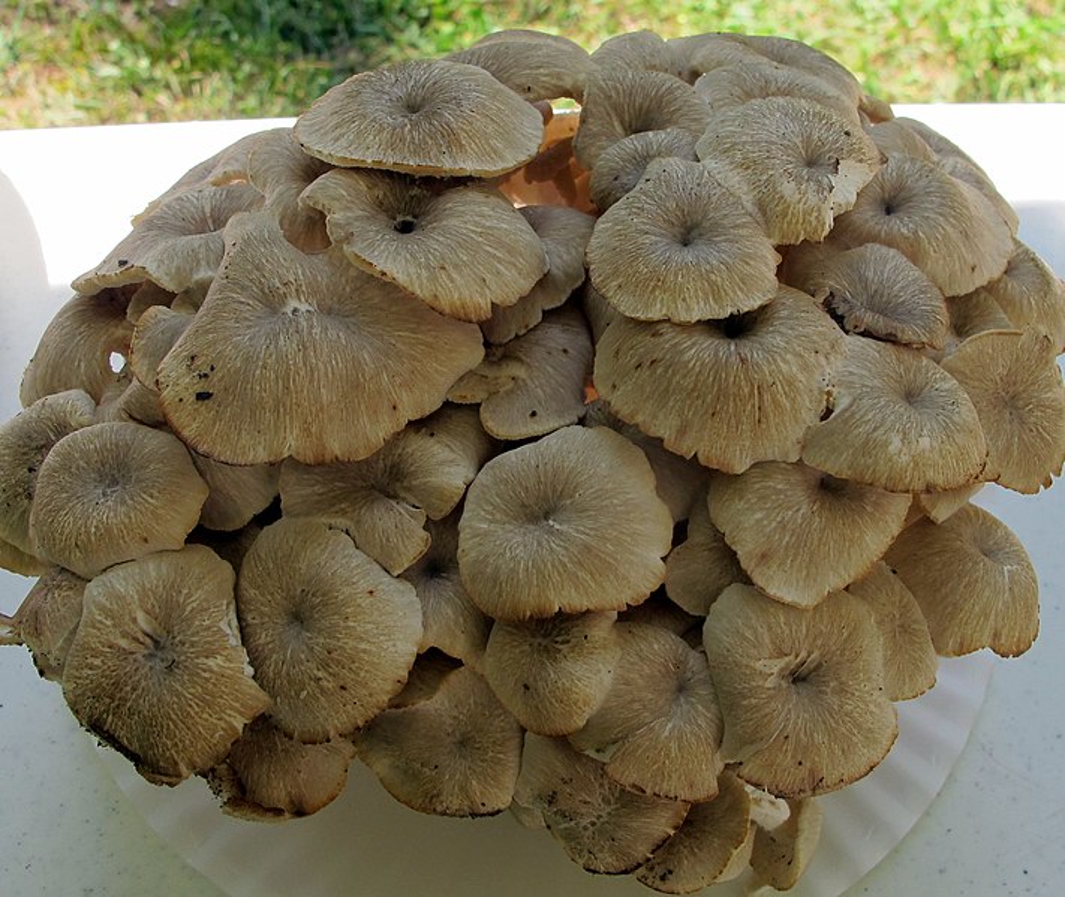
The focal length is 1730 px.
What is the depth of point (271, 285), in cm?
42.8
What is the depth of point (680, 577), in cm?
44.0
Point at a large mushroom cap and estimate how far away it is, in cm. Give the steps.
Pixel: (306, 355)
Edge pixels: (162, 364), (483, 349)
Apparent size = √((483 − 162)² + (364 − 349)²) = 321 px
Physical size ≈ 7.8 cm
Depth = focal length × physical size / apparent size = 1730 × 7.8 / 321 = 42.0 cm
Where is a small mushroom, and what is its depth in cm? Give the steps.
Pixel: (162, 662)
Edge pixels: (153, 554), (174, 782)
Apparent size = √((174 − 153)² + (782 − 554)²) = 229 px
Physical size ≈ 5.6 cm
Depth = focal length × physical size / apparent size = 1730 × 5.6 / 229 = 42.3 cm
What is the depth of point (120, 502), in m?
0.43
